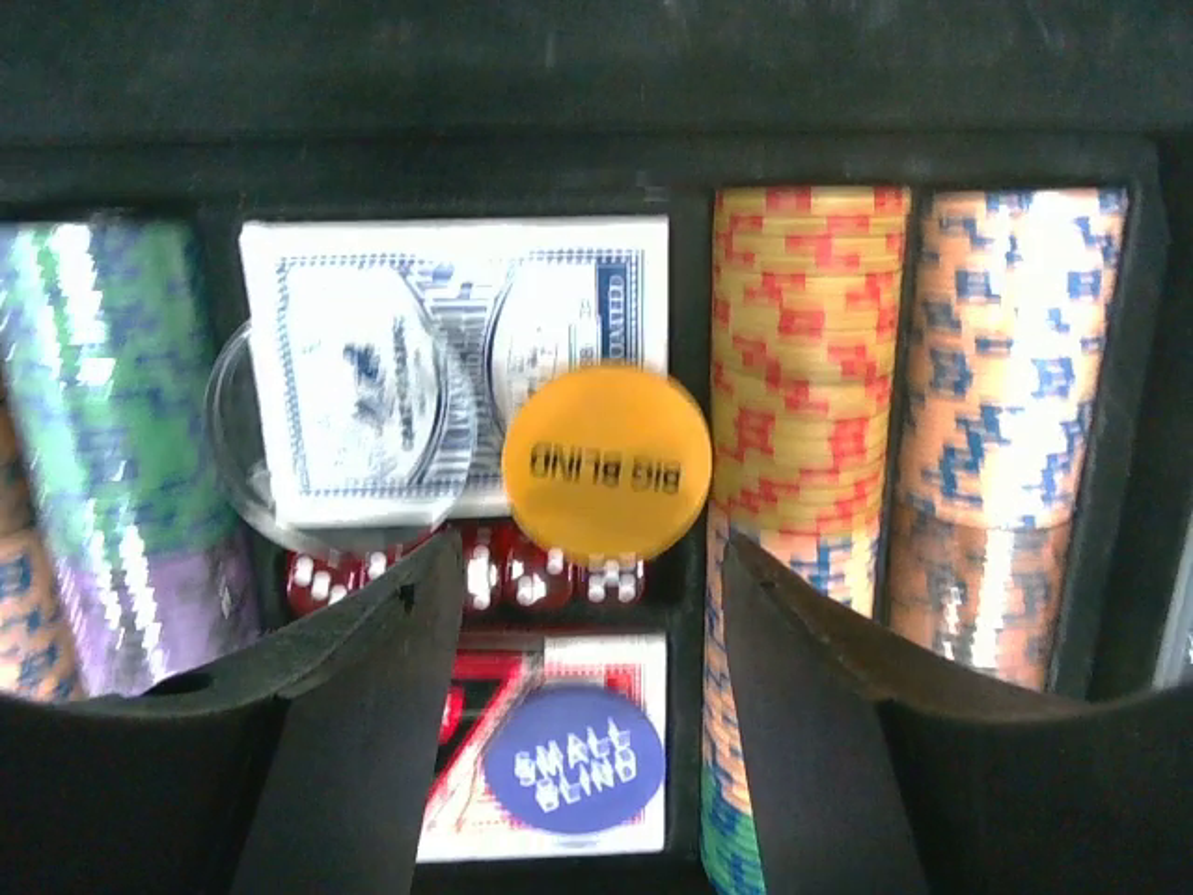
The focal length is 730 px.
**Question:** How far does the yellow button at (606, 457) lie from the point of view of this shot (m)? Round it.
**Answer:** roughly 0.16 meters

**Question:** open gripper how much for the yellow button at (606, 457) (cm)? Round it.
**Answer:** roughly 4 centimeters

